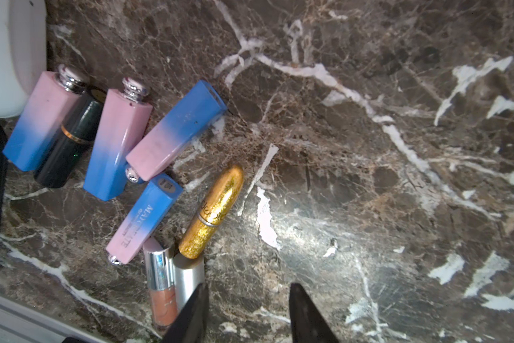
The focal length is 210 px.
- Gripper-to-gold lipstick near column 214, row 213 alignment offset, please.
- left: 2.3 cm, up: 0.6 cm
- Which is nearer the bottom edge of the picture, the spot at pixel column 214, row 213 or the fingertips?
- the fingertips
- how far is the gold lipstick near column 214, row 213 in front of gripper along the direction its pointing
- about 4.9 cm
